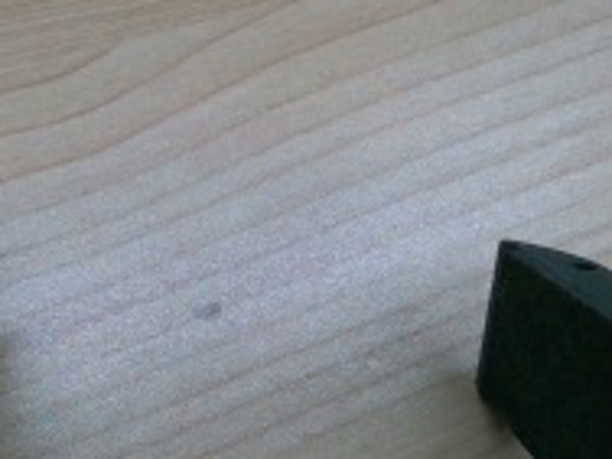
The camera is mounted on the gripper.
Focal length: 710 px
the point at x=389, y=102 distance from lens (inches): 5.7
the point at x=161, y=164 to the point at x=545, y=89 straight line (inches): 3.1
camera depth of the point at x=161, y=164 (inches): 5.0
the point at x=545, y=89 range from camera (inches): 6.0
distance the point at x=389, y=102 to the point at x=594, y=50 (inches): 1.9
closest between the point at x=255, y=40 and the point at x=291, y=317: point at x=291, y=317
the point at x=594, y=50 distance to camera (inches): 6.3
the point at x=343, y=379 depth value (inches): 4.5
